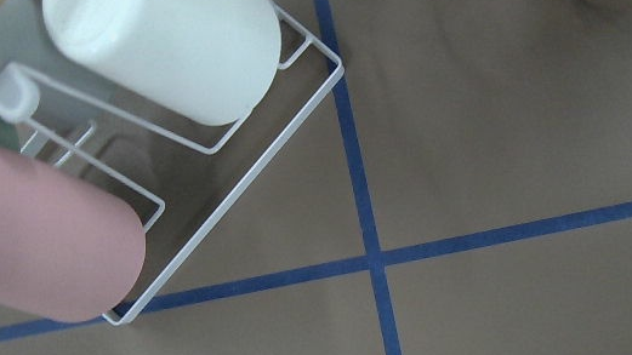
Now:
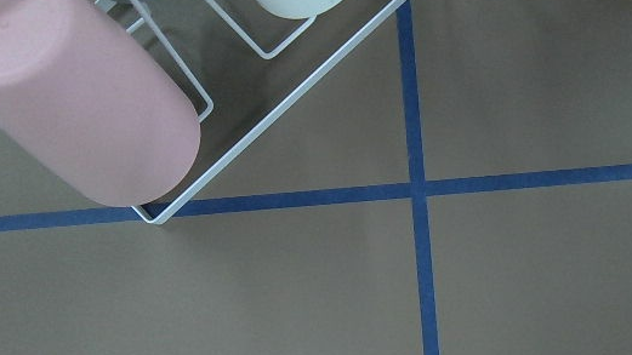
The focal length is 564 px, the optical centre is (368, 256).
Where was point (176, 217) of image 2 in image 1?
[143, 314]
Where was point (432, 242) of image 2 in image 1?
[395, 312]
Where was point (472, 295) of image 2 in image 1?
out of view
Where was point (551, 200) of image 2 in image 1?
[510, 256]
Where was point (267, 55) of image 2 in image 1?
[210, 150]
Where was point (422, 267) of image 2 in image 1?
[388, 338]
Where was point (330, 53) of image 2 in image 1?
[274, 138]
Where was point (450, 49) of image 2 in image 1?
[391, 118]
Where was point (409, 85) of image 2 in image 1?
[354, 159]
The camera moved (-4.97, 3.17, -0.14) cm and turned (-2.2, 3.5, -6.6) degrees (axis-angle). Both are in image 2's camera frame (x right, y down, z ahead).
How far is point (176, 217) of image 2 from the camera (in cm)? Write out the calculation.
In image 1: (143, 314)
Lens distortion: small
Without the rotation = (143, 314) rotated by (2.2, -3.5, 6.6) degrees = (99, 265)
Shift in x = 99 − 176 = -77 px
Pixels from centre = 99 − 368 = -269 px
Depth = (focal length × move right − pixels from centre × move ahead) / shift = (564 × (-4.97) − (-269) × (-0.14)) / (-77) = (-2803.08 − 37.66) / (-77) = -2840.74 / (-77) = 36.9 cm
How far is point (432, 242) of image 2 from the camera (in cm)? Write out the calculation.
In image 1: (395, 312)
Lens distortion: small
Without the rotation = (395, 312) rotated by (2.2, -3.5, 6.6) degrees = (355, 291)
Shift in x = 355 − 432 = -77 px
Pixels from centre = 355 − 368 = -13 px
Depth = (focal length × move right − pixels from centre × move ahead) / shift = (564 × (-4.97) − (-13) × (-0.14)) / (-77) = (-2803.08 − 1.82) / (-77) = -2804.9 / (-77) = 36.4 cm
